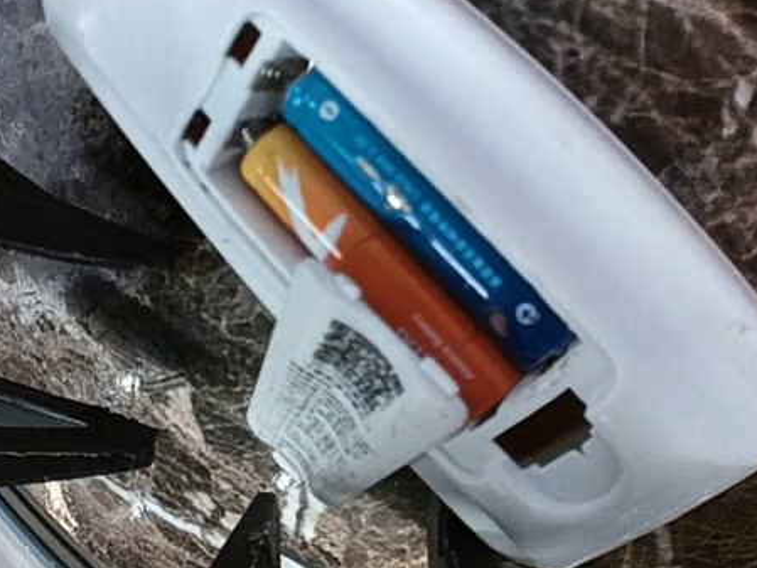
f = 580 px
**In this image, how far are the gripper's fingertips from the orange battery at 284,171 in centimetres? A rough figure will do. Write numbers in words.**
Six centimetres

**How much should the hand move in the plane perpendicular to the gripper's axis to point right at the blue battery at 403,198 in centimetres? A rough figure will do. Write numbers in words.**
Right: one centimetre; up: six centimetres

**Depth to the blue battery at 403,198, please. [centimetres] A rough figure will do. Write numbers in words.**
Six centimetres

